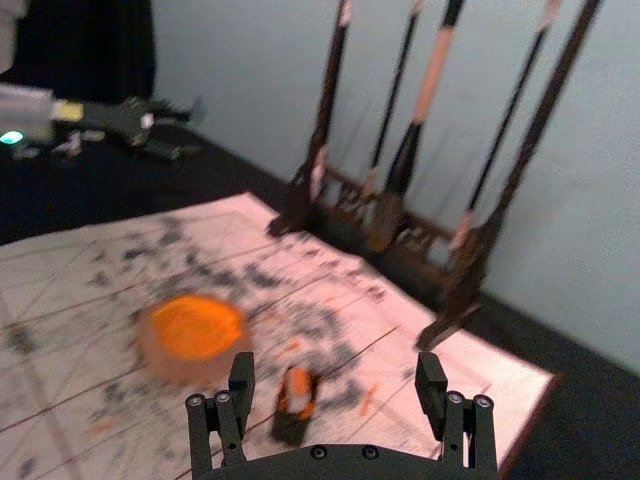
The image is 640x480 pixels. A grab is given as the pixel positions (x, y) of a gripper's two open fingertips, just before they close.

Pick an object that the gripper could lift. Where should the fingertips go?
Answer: [[264, 392], [329, 411]]

